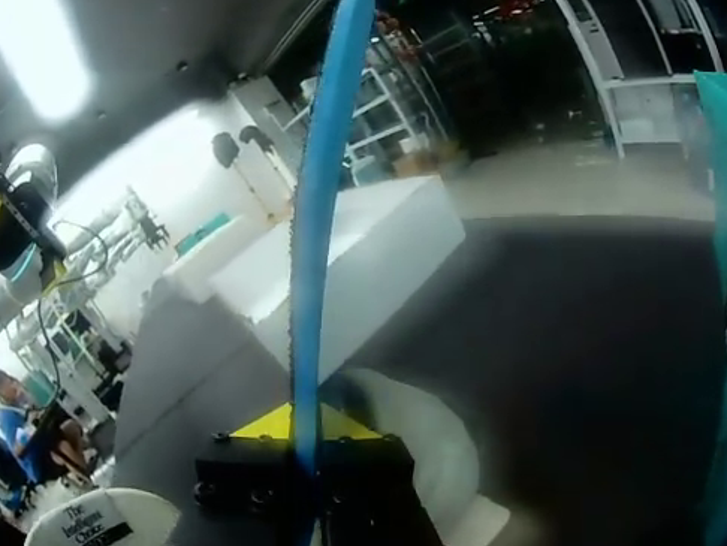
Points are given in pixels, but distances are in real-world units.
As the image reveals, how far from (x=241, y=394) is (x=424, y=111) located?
3.324 metres

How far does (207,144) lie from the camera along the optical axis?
3.940 m

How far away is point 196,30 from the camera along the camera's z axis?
268.9 cm

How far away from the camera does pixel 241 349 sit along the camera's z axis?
0.479 m

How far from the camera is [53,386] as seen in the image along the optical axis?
1.165 m

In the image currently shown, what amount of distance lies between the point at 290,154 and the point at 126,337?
3.608 meters

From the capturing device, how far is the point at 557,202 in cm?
174.9

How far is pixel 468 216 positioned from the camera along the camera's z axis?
7.296ft

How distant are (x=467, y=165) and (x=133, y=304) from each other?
4379mm

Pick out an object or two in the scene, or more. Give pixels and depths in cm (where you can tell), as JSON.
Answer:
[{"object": "insole", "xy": [317, 183], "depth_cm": 6.9}, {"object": "shoe", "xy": [448, 452]}]

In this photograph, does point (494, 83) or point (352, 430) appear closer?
point (352, 430)

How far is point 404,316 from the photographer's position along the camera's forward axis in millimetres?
345

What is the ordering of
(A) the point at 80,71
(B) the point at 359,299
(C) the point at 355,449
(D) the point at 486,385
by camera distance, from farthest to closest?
1. (A) the point at 80,71
2. (B) the point at 359,299
3. (D) the point at 486,385
4. (C) the point at 355,449

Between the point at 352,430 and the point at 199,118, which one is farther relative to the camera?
the point at 199,118

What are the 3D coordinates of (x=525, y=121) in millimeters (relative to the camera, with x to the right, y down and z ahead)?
(2180, -1941, 3384)

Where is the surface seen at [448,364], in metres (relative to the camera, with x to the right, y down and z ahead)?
(0.075, 0.077, 0.258)

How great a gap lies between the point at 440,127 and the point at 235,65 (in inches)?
134.07

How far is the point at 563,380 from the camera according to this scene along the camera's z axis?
184 mm
